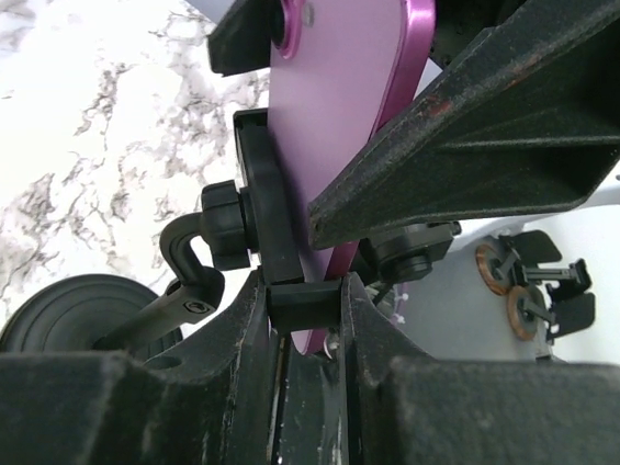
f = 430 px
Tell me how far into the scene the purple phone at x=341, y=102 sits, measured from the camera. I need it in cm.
10.4 cm
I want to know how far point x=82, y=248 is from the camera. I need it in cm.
31.2 cm
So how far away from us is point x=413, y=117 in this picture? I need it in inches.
3.5 in
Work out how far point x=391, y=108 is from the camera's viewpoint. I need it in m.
0.090 m
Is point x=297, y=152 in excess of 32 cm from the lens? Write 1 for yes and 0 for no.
0
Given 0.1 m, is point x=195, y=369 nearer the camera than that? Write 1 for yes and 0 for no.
1
